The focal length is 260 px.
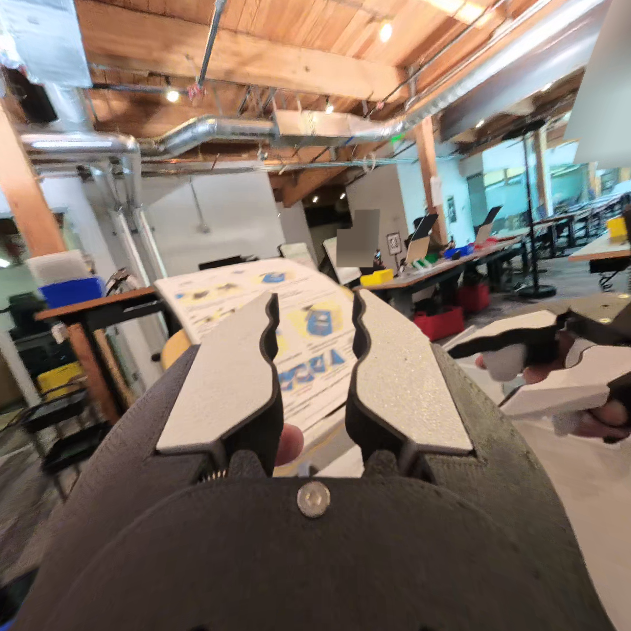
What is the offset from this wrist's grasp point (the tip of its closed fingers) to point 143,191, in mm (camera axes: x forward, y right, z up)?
(3671, -2479, 1781)

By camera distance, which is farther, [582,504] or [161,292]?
[161,292]

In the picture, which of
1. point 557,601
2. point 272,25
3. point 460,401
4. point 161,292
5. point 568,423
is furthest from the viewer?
point 272,25

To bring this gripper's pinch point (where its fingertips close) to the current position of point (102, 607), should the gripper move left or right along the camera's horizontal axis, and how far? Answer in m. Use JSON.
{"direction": "left", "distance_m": 0.031}

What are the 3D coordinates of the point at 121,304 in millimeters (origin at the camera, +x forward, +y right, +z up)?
(1289, -945, 54)

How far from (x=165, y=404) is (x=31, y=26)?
2419mm

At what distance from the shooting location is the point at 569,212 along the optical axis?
14.666ft

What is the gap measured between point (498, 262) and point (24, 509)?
5507 mm

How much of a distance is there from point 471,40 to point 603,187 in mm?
3941

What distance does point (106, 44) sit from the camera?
2.085 metres

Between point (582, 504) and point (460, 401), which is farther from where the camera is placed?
point (582, 504)

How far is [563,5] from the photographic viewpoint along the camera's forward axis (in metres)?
2.417

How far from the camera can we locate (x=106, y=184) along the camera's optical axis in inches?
111.38

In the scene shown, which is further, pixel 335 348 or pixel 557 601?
pixel 335 348

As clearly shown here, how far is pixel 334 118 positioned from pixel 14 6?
3078 mm

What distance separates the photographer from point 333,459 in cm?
50.4

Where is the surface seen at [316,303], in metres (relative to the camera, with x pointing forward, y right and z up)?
(0.477, 0.003, 0.022)

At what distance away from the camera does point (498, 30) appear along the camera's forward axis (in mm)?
3021

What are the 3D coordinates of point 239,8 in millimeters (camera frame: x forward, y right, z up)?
(2403, -694, 2791)

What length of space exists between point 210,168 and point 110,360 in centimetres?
319.1

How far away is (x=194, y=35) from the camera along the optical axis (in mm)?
2414

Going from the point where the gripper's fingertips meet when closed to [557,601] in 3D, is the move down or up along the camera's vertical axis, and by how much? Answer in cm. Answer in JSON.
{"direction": "down", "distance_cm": 5.4}

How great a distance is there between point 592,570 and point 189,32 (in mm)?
3800

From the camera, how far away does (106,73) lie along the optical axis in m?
2.681

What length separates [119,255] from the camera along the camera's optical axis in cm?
364.0

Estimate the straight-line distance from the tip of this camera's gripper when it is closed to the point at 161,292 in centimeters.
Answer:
42.4

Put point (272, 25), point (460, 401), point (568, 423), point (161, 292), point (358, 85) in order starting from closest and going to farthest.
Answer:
point (460, 401) → point (568, 423) → point (161, 292) → point (272, 25) → point (358, 85)
